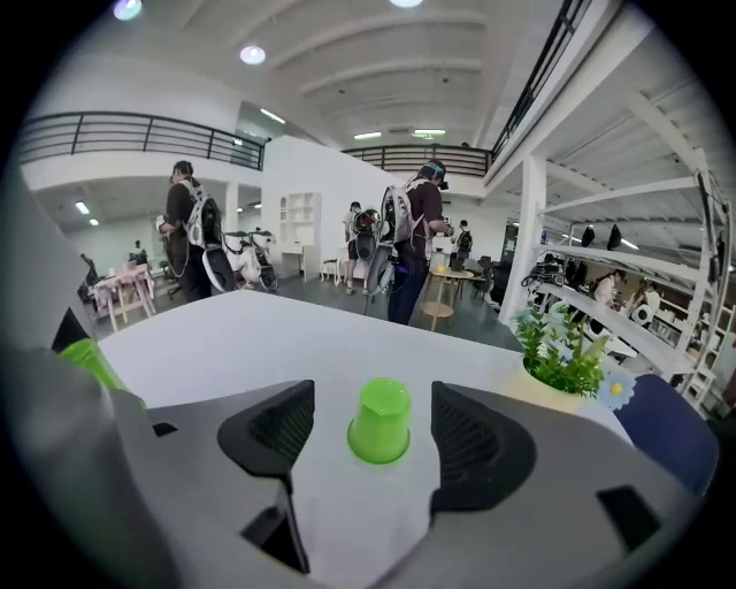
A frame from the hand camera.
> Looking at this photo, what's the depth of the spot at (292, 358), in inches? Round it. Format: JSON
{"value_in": 12}
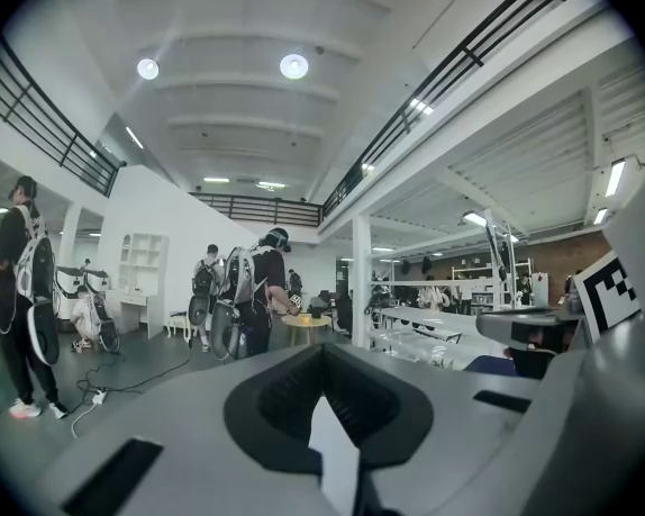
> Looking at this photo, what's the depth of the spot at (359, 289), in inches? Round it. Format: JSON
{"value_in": 114}
